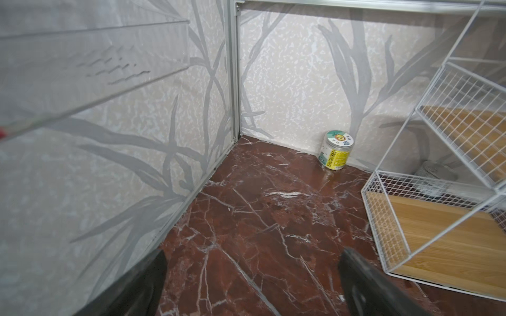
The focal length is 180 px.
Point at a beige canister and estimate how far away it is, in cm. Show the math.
Position in the image: (338, 141)
Edges: (327, 167), (342, 131)
Span in pixels = sqrt((342 - 327)^2 + (167 - 131)^2) = 39 px
Actual span ≈ 11.3 cm
Distance from the camera = focal length * actual span / span in pixels = 180 * 11.3 / 39 = 52.2 cm
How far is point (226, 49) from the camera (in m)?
0.508
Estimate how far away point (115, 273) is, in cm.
36.2
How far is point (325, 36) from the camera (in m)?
0.435
